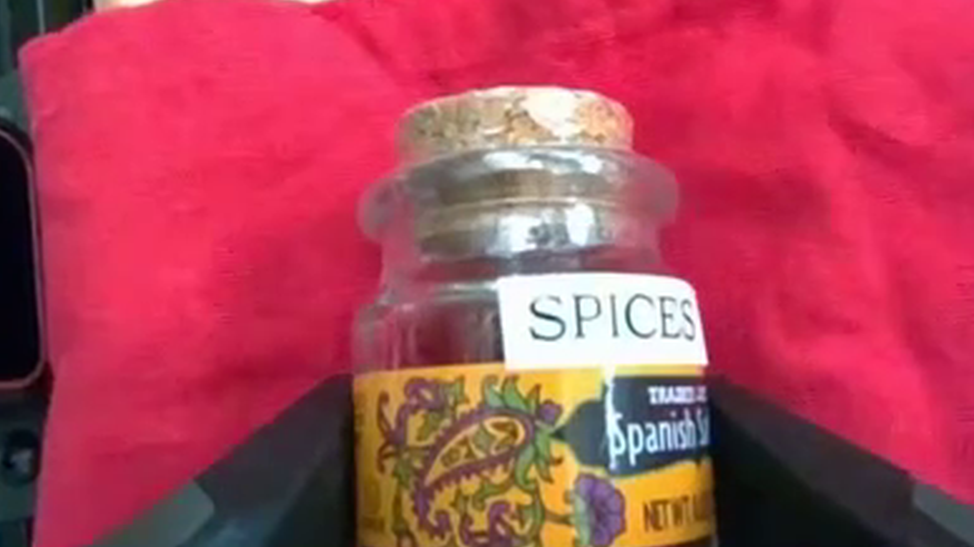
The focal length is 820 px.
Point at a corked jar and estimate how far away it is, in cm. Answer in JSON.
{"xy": [530, 337], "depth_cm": 8.1}
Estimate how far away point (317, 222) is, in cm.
11.6
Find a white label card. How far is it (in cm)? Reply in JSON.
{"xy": [581, 319], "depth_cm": 8.2}
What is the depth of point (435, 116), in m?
0.092
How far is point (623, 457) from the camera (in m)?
0.080
